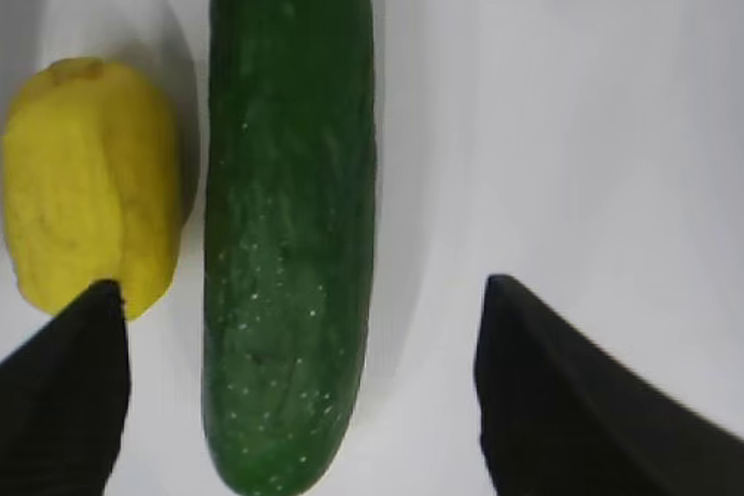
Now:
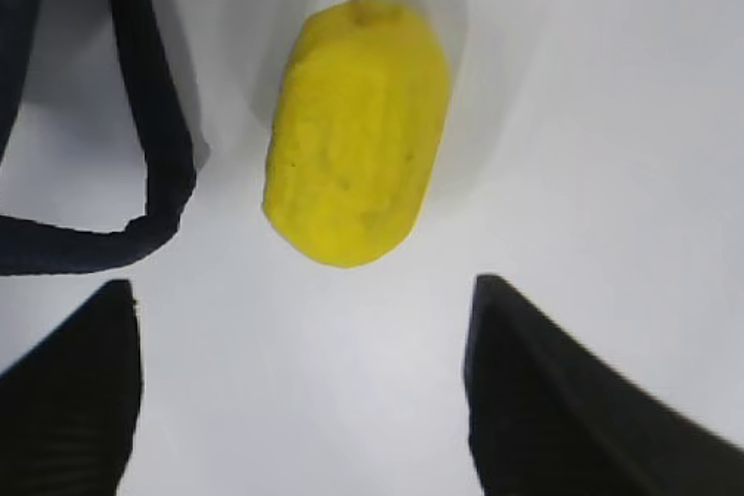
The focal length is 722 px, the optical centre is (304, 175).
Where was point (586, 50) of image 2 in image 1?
hidden
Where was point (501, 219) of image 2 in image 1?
hidden
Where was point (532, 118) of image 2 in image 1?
hidden
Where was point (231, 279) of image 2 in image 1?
hidden
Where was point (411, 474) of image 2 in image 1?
hidden
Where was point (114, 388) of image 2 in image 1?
on the gripper
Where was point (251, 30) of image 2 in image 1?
out of view
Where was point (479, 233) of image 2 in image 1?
hidden
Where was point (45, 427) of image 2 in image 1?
on the gripper
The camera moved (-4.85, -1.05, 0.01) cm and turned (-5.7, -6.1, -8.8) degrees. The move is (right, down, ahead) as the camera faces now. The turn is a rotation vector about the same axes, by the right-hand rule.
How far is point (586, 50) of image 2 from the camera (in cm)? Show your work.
Match in image 1: hidden, so can't triangulate
Depth ≈ 19.2 cm
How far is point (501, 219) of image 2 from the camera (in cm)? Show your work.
Match in image 1: hidden, so can't triangulate
Depth ≈ 21.4 cm
